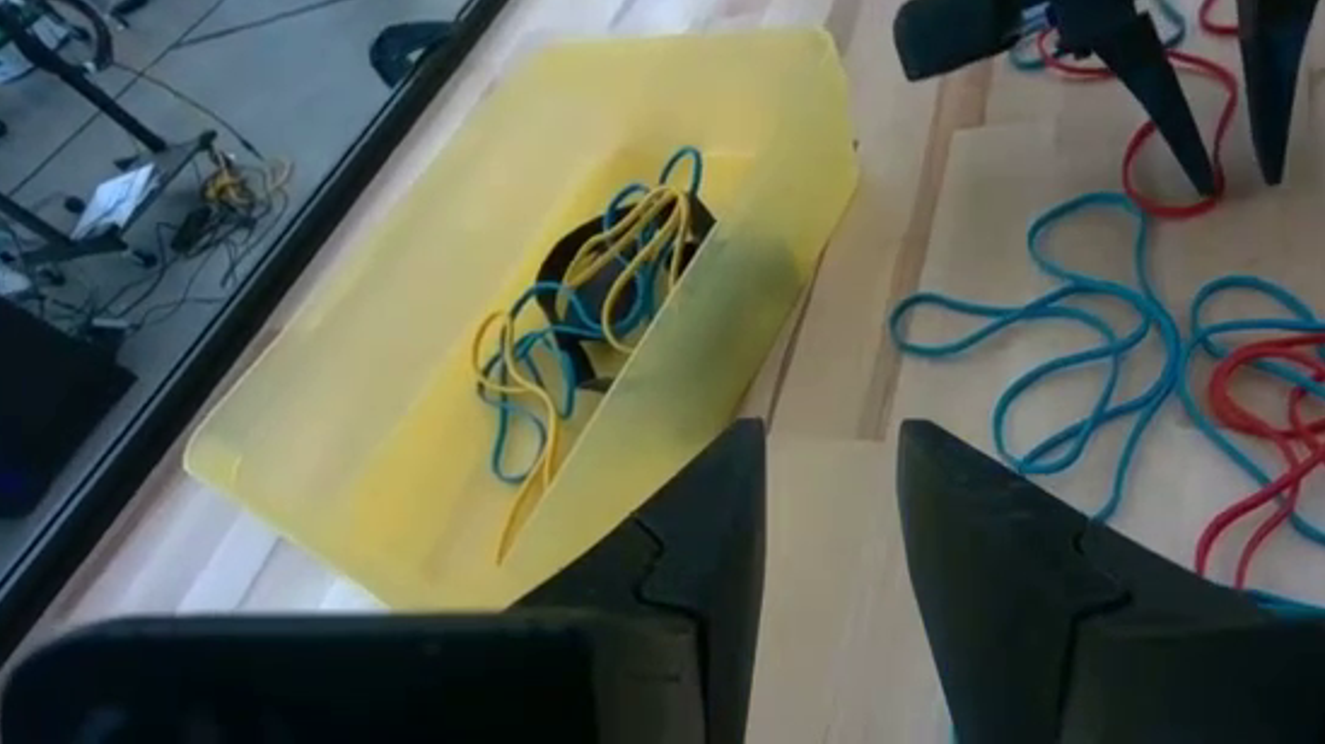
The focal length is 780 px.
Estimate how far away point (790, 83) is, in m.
0.339
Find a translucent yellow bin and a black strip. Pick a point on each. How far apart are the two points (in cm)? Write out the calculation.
Translucent yellow bin: at (346, 440), depth ≈ 35.3 cm
Black strip: at (146, 450), depth ≈ 42.1 cm
Difference in the image plane ≈ 14.8 cm
Depth difference = 42.1 − 35.3 = 6.8 cm
Straight-line distance = √(difference in the image plane² + depth difference²) = √(14.8² + 6.8²) = 16.3 cm
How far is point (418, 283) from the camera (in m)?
0.371
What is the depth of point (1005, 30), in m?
0.265
